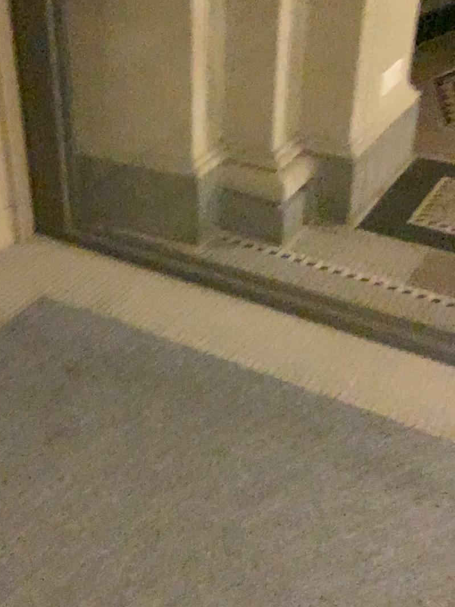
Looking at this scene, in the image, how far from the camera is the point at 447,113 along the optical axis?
375 cm

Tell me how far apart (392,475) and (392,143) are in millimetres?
1547

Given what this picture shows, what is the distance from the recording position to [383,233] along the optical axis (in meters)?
2.93

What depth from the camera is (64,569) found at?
178cm

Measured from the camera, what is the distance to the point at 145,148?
2759 mm

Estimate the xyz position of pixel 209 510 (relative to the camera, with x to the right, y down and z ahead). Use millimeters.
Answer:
(-39, 431, 1917)

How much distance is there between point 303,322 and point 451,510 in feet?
2.36

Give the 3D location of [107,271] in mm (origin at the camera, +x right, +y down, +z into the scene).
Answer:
(-359, -96, 2677)

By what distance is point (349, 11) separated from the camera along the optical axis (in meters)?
2.64

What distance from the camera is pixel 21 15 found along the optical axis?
2.48 meters

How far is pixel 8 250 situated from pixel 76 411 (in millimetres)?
804

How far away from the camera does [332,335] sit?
2.44m

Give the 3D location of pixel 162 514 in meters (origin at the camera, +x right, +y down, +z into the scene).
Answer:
(-0.14, 0.44, 1.90)

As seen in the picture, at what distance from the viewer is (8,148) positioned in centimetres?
267

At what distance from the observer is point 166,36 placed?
2.54 m
